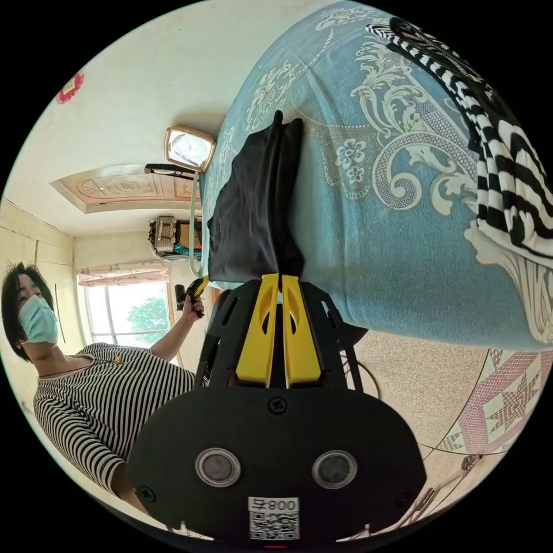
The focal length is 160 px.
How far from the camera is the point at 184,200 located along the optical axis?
6.792 feet

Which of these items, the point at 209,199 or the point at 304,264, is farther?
the point at 209,199

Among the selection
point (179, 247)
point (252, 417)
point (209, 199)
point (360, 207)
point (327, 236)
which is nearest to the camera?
point (252, 417)

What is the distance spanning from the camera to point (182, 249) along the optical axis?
8.516 ft

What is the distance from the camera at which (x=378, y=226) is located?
0.123 meters

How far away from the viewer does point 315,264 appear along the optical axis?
0.639ft

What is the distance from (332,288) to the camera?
174 millimetres

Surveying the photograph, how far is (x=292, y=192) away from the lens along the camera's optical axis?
23.1 cm

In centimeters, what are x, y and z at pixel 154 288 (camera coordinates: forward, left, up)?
(295.5, 268.9, -16.6)

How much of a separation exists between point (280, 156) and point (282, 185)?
55 mm

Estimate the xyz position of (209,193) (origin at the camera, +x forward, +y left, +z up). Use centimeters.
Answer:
(99.1, 47.4, 62.4)

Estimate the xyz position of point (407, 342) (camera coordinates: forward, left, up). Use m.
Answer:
(0.544, -0.580, -0.271)

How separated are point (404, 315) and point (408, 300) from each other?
1.6cm

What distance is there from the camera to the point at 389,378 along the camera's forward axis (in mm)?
599

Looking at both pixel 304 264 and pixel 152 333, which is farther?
pixel 152 333

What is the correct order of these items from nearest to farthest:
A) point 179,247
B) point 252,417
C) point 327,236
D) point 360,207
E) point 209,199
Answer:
1. point 252,417
2. point 360,207
3. point 327,236
4. point 209,199
5. point 179,247

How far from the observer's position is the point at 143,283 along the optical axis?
8.816ft

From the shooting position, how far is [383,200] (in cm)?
11.6

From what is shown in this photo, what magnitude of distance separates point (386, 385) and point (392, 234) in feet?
2.915

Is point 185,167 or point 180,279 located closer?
point 185,167

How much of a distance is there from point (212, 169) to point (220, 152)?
0.734 feet

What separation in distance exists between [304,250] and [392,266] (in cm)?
11.7

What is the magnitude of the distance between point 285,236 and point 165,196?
2.533 m
